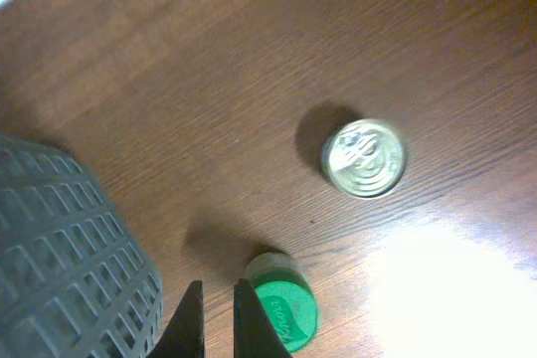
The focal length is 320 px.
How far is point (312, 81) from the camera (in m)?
0.33
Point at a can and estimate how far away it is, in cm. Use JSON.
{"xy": [364, 159], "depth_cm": 30.4}
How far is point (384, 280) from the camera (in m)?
0.34
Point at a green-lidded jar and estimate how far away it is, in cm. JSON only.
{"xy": [271, 272], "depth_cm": 28.3}
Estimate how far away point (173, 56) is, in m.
0.34
